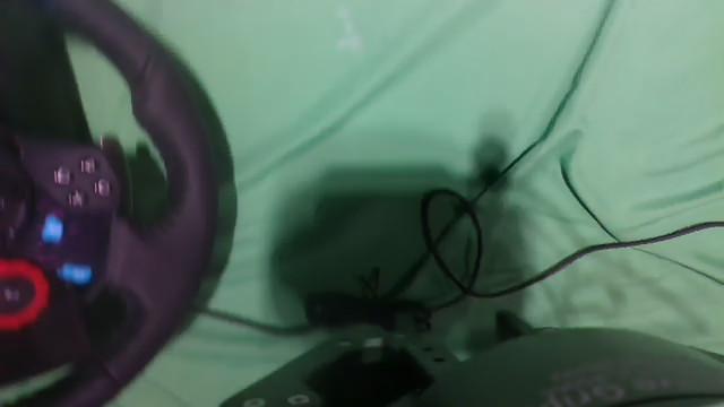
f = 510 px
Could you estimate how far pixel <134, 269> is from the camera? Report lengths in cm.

30.6 cm.

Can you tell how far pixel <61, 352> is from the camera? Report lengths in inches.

13.4 in.

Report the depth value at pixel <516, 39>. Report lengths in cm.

38.6 cm.

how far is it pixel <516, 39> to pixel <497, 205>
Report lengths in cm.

12.9 cm.

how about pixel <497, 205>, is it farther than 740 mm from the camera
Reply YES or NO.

NO.

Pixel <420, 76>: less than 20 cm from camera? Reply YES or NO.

NO.

